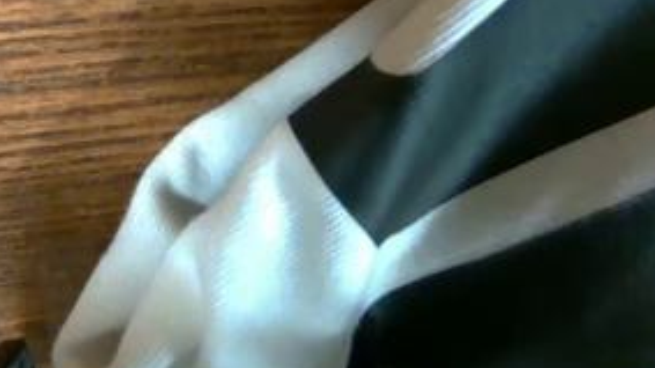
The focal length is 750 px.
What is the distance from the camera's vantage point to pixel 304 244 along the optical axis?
8.9 centimetres

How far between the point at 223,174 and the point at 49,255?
2.5 cm

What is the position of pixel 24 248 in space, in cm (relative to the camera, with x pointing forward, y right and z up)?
(9.0, -3.8, -0.8)

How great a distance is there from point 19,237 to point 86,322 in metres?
0.014

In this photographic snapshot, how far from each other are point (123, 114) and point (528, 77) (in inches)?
1.85

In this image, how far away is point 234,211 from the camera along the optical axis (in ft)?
0.287

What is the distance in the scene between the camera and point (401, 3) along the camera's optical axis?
0.088 meters

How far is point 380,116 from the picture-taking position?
85 mm

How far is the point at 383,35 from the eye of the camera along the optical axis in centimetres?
8.8

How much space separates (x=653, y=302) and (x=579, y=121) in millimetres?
26

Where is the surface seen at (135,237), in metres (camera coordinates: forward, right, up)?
(0.091, -0.024, -0.007)

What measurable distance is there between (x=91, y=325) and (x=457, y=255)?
0.047 meters

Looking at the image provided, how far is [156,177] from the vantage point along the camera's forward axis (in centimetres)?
9.0

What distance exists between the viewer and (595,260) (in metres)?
0.099

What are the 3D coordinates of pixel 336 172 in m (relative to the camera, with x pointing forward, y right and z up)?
(0.087, 0.001, 0.001)

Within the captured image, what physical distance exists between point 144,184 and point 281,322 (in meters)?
0.024

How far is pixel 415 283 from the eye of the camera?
0.098 meters

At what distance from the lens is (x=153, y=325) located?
92mm
